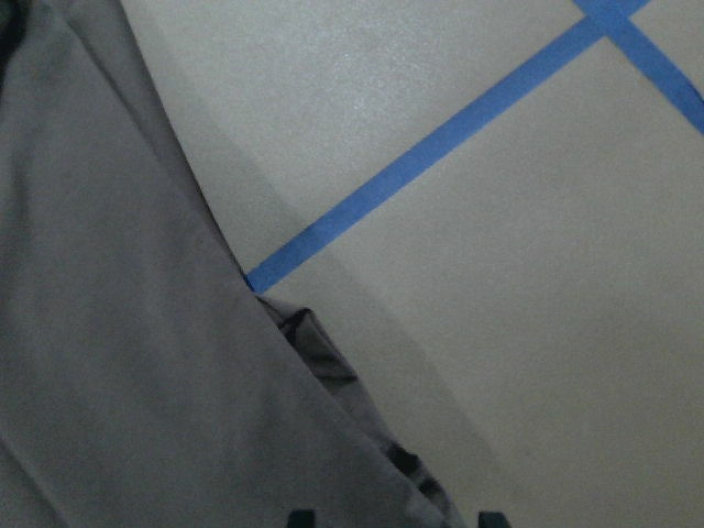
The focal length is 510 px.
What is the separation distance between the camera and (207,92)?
0.683ft

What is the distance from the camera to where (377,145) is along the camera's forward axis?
7.54 inches

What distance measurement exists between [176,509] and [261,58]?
0.175m

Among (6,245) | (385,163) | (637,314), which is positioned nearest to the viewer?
(637,314)

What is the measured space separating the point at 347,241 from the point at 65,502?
0.145m

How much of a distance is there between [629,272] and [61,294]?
21.2cm

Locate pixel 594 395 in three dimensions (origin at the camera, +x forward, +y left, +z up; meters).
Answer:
(0.166, -0.079, -0.043)

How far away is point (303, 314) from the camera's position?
18.5 cm

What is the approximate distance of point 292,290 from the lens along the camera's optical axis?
189mm

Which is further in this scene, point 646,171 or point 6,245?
point 6,245

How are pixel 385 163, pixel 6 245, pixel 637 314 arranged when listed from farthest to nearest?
pixel 6 245, pixel 385 163, pixel 637 314

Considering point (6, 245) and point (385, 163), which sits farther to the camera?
point (6, 245)

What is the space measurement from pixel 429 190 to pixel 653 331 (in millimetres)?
88

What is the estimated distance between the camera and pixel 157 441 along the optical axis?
0.617ft

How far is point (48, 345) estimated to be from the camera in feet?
0.662

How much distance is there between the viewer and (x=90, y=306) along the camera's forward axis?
0.200 meters

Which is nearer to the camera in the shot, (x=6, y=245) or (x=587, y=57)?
(x=587, y=57)

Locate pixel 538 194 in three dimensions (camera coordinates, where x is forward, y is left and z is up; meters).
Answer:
(0.178, -0.065, 0.024)

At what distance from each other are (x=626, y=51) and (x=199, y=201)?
0.166 meters

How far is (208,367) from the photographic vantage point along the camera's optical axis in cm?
18.8

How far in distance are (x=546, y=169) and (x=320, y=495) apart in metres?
0.138

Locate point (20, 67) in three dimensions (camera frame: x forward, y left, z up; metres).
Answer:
(0.224, 0.147, 0.086)

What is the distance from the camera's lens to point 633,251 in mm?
170
